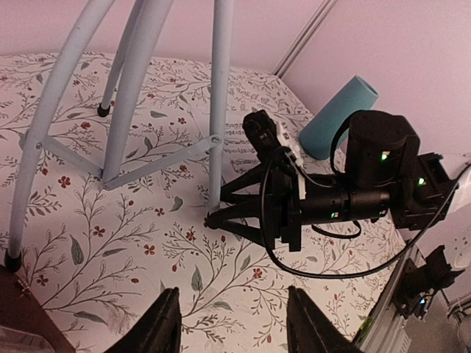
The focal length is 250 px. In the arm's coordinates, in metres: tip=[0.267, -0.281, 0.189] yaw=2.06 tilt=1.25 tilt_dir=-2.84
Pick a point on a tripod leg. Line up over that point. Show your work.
Tripod leg: pixel (104, 108)
Spot straight below the gripper: (146, 332)
Gap right in the picture ≈ -0.133 m
Gap up in the picture ≈ 0.273 m
Picture right, in the arm's axes = (cos(yaw), sin(yaw)) = (cos(2.06), sin(2.06)) = (-0.470, 0.883)
Picture up, in the arm's axes = (-sin(yaw), cos(yaw)) = (-0.883, -0.470)
Move = gap right × picture right + gap up × picture up = -0.133 × (-0.470, 0.883) + 0.273 × (-0.883, -0.470) = (-0.179, -0.246) m
Goal = tip + move = (0.267, -0.281) + (-0.179, -0.246) = (0.088, -0.527) m
Distance to move = √((-0.179)² + (-0.246)²) = 0.304 m
Lined up before the move (within 0.02 m)? 0.304 ≥ 0.02, so no
